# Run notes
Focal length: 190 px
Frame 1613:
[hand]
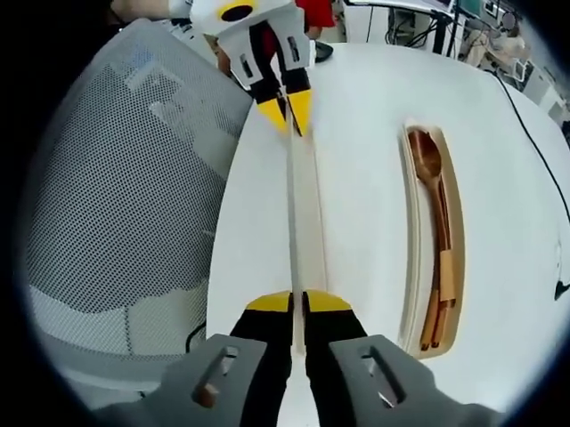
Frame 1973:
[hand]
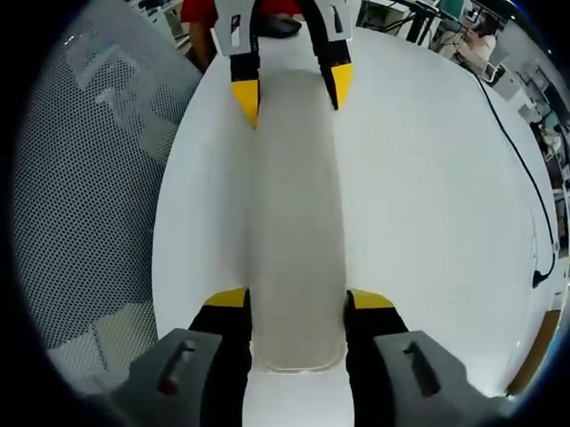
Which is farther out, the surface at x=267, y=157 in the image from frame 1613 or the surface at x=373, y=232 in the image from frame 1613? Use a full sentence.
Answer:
Seen from the camera, of the surface at x=267, y=157 in the image from frame 1613 and the surface at x=373, y=232 in the image from frame 1613 the further one is the surface at x=267, y=157 in the image from frame 1613.
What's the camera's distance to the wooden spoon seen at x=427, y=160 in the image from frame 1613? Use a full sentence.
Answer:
The picture puts the wooden spoon seen at x=427, y=160 in the image from frame 1613 at a depth of 15.0 cm.
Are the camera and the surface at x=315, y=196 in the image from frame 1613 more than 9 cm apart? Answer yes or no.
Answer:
yes
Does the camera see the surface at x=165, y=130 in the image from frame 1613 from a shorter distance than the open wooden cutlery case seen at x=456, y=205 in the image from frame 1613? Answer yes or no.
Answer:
no
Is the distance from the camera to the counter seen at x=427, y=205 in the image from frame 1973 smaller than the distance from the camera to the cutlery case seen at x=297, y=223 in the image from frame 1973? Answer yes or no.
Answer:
no
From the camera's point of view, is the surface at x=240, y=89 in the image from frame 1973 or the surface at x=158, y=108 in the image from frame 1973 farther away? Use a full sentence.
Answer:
From the camera's viewpoint, the farther of the surface at x=158, y=108 in the image from frame 1973 and the surface at x=240, y=89 in the image from frame 1973 is the surface at x=158, y=108 in the image from frame 1973.
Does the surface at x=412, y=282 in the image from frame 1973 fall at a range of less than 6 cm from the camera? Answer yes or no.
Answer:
no
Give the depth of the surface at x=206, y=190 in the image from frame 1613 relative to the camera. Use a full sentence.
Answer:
The picture puts the surface at x=206, y=190 in the image from frame 1613 at a depth of 21.9 cm.
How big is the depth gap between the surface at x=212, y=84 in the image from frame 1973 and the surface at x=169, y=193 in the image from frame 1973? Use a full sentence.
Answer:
Subtracting the depth of the surface at x=169, y=193 in the image from frame 1973 from that of the surface at x=212, y=84 in the image from frame 1973 gives 3.7 cm.
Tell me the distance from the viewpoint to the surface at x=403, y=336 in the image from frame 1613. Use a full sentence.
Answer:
Measured from the camera, the surface at x=403, y=336 in the image from frame 1613 is 11.9 cm away.
